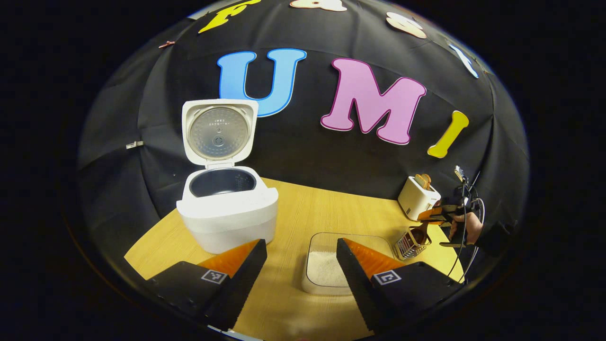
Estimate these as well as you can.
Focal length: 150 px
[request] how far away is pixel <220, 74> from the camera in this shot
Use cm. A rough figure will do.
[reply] 39 cm
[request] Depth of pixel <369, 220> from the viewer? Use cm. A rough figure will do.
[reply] 54 cm
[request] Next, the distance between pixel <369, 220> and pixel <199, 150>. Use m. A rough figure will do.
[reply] 0.69 m
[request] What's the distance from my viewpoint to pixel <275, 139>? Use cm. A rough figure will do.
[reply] 56 cm
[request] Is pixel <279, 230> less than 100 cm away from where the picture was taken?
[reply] Yes
